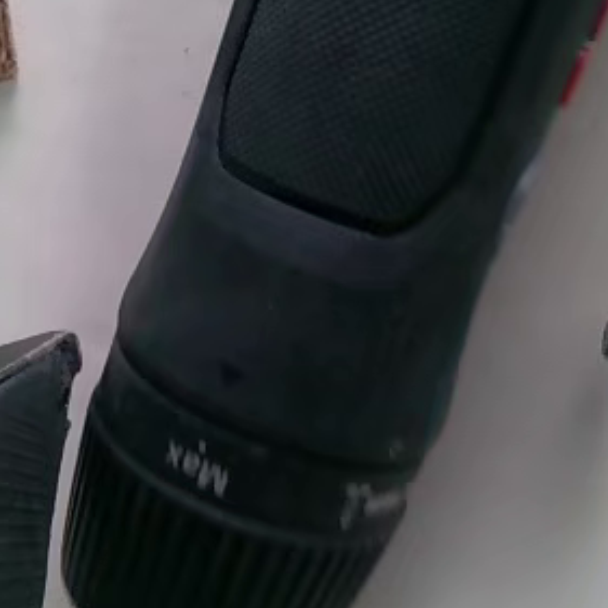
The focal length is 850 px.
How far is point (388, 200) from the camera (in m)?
0.079
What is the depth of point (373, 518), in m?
0.092
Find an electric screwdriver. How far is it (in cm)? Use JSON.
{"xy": [351, 180], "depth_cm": 7.9}
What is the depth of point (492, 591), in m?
0.106
